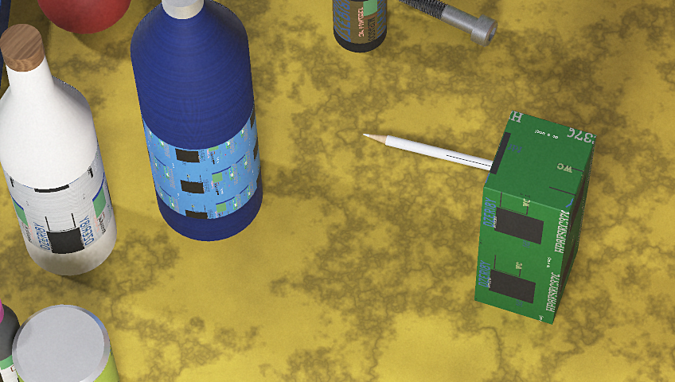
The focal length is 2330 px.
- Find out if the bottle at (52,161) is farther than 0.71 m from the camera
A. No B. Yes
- B.
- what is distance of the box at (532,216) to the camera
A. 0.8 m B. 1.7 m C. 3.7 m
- B.
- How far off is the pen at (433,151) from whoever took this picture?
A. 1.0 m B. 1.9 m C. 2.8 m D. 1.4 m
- B.
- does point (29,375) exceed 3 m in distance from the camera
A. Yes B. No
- B.
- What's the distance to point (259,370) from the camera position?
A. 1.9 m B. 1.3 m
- A.
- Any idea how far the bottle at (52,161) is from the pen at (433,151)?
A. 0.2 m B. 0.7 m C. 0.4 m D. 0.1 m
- C.
